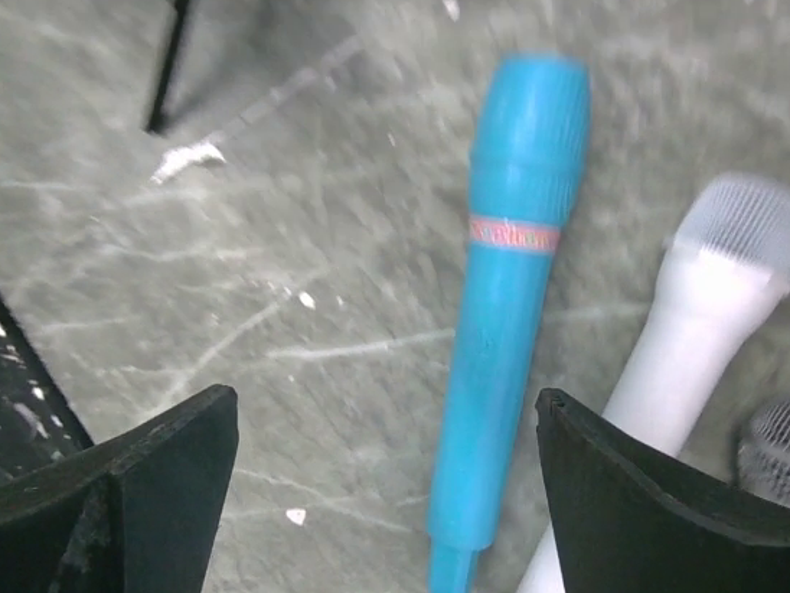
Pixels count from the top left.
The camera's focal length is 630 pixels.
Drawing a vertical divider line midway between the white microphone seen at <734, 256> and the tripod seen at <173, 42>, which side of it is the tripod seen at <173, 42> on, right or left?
Left.

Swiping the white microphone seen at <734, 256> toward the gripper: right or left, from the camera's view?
Left.

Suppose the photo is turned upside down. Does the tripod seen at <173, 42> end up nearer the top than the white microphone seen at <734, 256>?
No.

